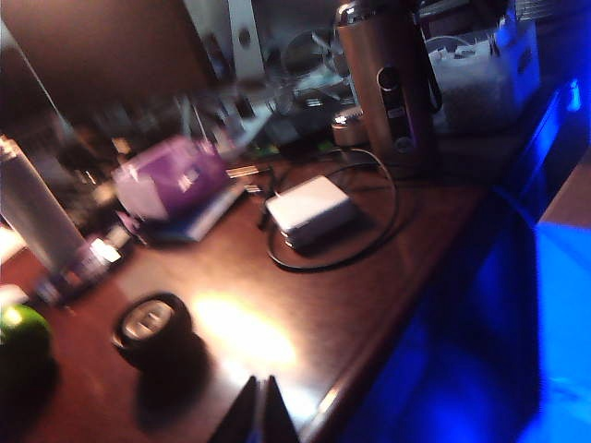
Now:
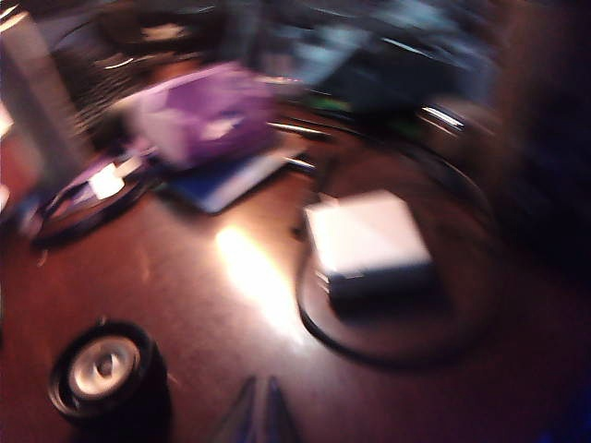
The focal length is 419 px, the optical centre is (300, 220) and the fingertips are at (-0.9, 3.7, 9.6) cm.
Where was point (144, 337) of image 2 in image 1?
[174, 297]
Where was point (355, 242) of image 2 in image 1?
[299, 207]
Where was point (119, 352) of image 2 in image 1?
[155, 312]
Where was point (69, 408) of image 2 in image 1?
[127, 346]
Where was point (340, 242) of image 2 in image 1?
[290, 211]
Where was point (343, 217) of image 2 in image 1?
[290, 198]
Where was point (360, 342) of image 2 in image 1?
[322, 261]
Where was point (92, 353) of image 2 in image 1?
[136, 316]
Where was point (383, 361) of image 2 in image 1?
[338, 264]
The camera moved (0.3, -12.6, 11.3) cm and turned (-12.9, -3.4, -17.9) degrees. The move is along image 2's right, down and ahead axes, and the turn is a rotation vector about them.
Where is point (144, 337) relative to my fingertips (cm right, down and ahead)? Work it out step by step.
In image 1: (174, 297)
Lens distortion: small
Without the rotation = (174, 297) rotated by (12.9, 3.4, 17.9) degrees = (198, 165)
Disparity in y = 165 - 337 = -172 px
Pixels from centre = 165 - 220 = -55 px
Depth = (focal length * move down - pixels from centre * move ahead) / disparity = (419 * (-12.6) - (-55) * 11.3) / (-172) = (-5279.4 - (-621.5)) / (-172) = -4657.9 / (-172) = 27.1 cm
Right of the camera = (x - centre x) * depth / focal length = (144 - 300) * 27.1 / 419 = -10.1 cm
Down from the camera = (y - centre y) * depth / focal length = (337 - 220) * 27.1 / 419 = 7.6 cm
From the fingertips = (right, down, depth) - fingertips = (-10.1, 7.6, 27.1) - (-0.9, 3.7, 9.6) = (-9.2, 3.9, 17.5) cm
Between the fingers? no
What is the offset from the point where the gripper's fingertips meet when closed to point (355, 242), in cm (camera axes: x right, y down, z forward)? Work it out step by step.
In image 1: (299, 207)
Lens distortion: small
Without the rotation = (299, 207) rotated by (12.9, 3.4, 17.9) degrees = (343, 116)
Disparity in y = 116 - 242 = -126 px
Pixels from centre = 116 - 220 = -104 px
Depth = (focal length * move down - pixels from centre * move ahead) / disparity = (419 * (-12.6) - (-104) * 11.3) / (-126) = (-5279.4 - (-1175.2)) / (-126) = -4104.2 / (-126) = 32.6 cm
Right of the camera = (x - centre x) * depth / focal length = (355 - 300) * 32.6 / 419 = 4.3 cm
Down from the camera = (y - centre y) * depth / focal length = (242 - 220) * 32.6 / 419 = 1.7 cm
From the fingertips = (right, down, depth) - fingertips = (4.3, 1.7, 32.6) - (-0.9, 3.7, 9.6) = (5.2, -2.0, 23.0) cm
Between the fingers? no
